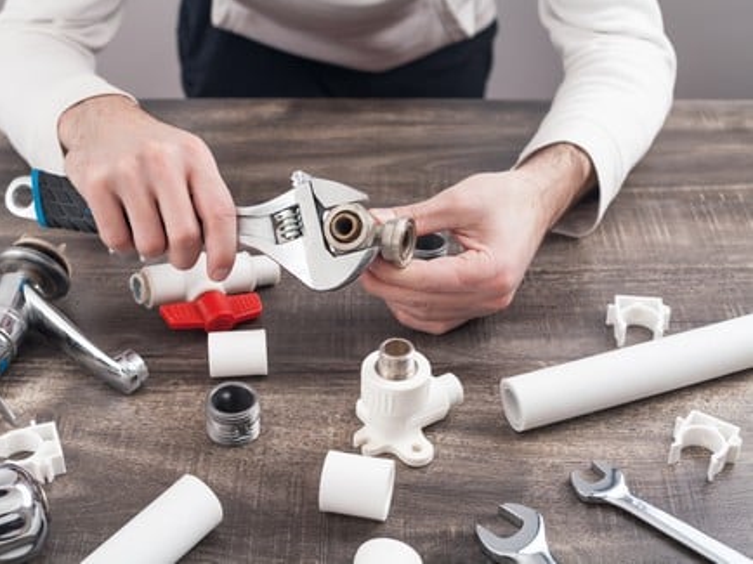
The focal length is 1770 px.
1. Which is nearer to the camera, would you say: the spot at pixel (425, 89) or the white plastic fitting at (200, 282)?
the white plastic fitting at (200, 282)
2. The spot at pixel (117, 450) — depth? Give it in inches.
40.5 inches
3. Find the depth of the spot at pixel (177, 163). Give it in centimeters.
107.1 centimeters
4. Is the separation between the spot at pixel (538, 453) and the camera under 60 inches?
yes
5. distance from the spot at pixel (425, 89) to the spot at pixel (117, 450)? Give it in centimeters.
56.8 centimeters
